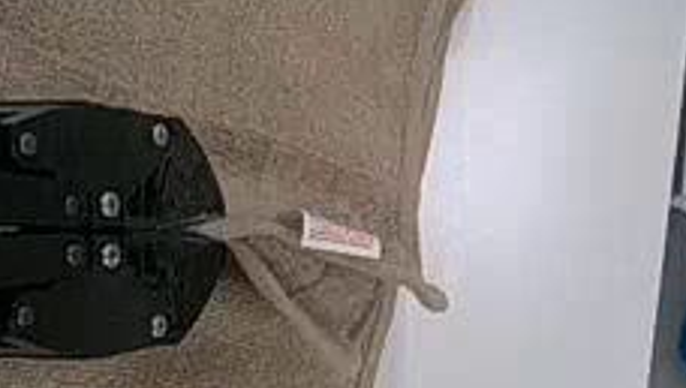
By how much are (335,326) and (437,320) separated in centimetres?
6.6

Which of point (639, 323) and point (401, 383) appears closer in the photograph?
point (401, 383)

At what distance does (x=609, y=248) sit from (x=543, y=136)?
3.09 inches

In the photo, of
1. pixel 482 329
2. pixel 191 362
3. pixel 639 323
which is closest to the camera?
pixel 191 362

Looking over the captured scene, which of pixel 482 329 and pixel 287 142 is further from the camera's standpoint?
pixel 482 329

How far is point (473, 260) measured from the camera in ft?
1.026

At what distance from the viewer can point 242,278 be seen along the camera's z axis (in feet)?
0.766

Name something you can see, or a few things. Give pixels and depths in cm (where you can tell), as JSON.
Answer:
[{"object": "towel", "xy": [245, 4], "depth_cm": 25.6}, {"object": "small white label", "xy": [338, 236]}]

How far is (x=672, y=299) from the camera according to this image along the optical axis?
1715 millimetres

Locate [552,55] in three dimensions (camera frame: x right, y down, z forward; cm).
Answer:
(12.2, -8.1, 37.2)

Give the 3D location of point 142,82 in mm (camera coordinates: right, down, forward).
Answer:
(-66, -37, 234)

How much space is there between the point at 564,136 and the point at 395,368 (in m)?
0.174

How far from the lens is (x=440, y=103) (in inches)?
12.62

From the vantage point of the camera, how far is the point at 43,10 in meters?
0.222

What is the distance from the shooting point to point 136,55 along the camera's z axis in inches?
9.22

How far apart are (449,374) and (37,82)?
19.7 centimetres

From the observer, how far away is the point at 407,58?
292 mm

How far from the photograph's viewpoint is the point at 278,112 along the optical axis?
10.00 inches
